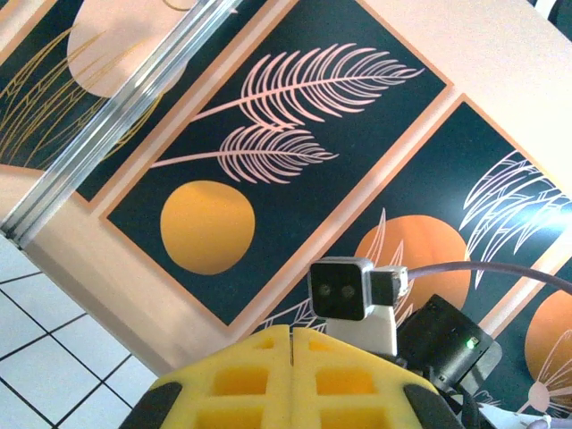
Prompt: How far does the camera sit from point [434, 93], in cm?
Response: Roughly 64.9 centimeters from the viewpoint.

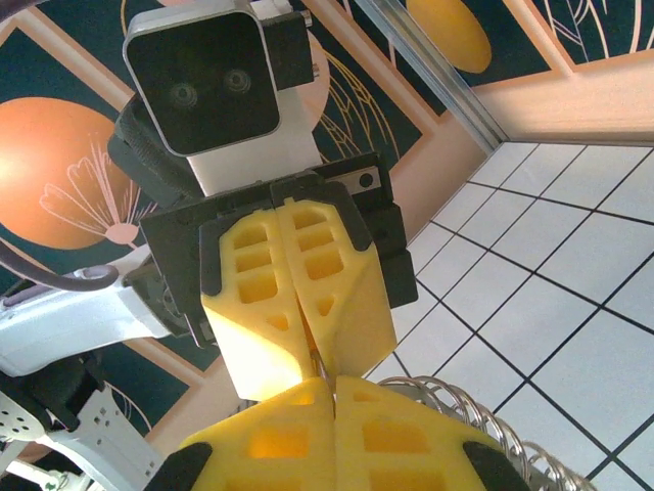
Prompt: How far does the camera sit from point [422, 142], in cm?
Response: Roughly 78.7 centimeters from the viewpoint.

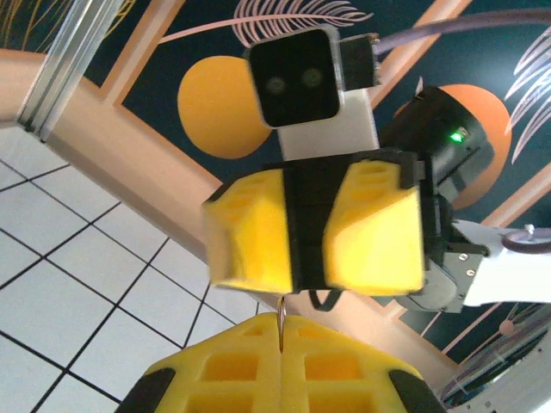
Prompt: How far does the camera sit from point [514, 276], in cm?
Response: Roughly 27.0 centimeters from the viewpoint.

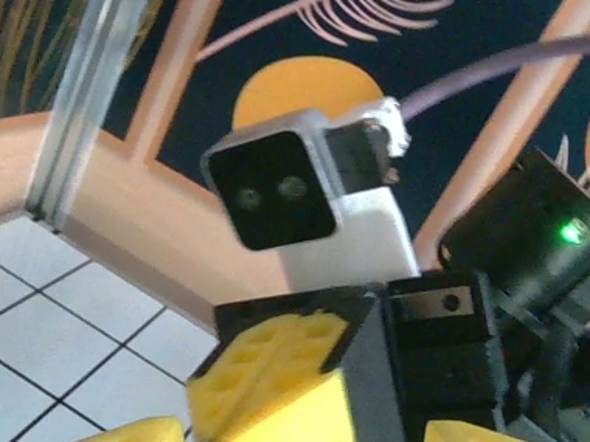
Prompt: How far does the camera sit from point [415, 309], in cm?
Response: Roughly 21.0 centimeters from the viewpoint.

